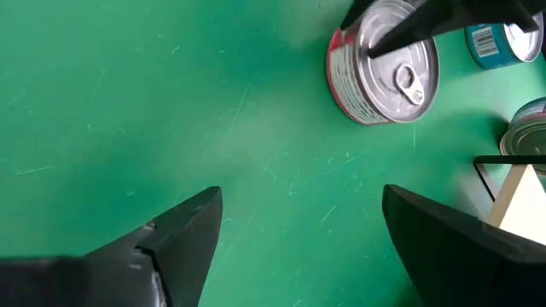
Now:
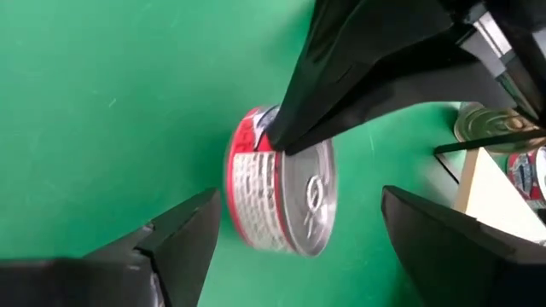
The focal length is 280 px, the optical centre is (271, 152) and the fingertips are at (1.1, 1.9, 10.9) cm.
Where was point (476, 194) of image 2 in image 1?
[513, 214]
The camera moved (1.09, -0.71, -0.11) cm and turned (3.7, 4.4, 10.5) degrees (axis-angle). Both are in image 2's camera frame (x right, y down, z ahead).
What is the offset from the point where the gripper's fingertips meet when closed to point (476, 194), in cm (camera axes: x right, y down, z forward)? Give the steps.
Same point in image 1: (513, 214)
Lens distortion: small, but the shift is too small to rely on once the turn is undone
Depth ≈ 25.1 cm
Right of the camera ≈ 18.6 cm
Down from the camera ≈ 3.9 cm
Offset = (right, down, depth) - fingertips = (18.6, 3.9, 25.1) - (1.1, 1.9, 10.9) = (17.5, 2.0, 14.2) cm
If I closed now, would that point be between the fingertips? no
